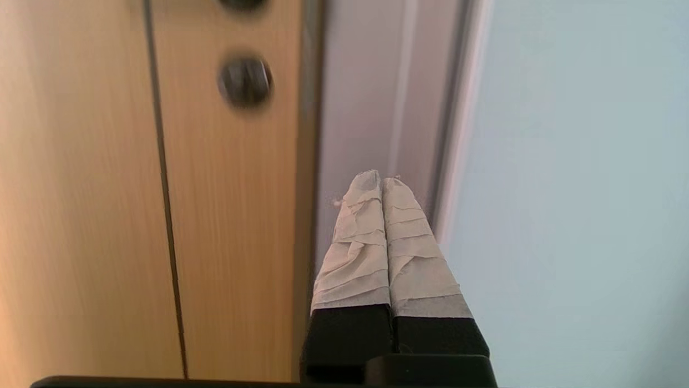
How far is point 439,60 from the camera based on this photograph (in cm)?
42.4

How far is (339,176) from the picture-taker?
50.3 centimetres

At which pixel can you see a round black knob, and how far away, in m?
[246, 81], 0.360 m

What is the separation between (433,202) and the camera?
1.610ft

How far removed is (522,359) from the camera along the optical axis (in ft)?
1.798

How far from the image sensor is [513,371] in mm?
559

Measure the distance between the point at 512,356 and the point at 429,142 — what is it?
1.189 ft

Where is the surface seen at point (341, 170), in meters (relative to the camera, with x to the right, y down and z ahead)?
(-0.004, -0.032, 0.500)

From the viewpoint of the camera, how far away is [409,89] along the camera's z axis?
0.442m

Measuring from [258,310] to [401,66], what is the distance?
0.373m

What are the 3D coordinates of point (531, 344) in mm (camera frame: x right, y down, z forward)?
(280, 226, 534)

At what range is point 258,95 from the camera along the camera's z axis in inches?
14.32

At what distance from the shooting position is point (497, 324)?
0.543m
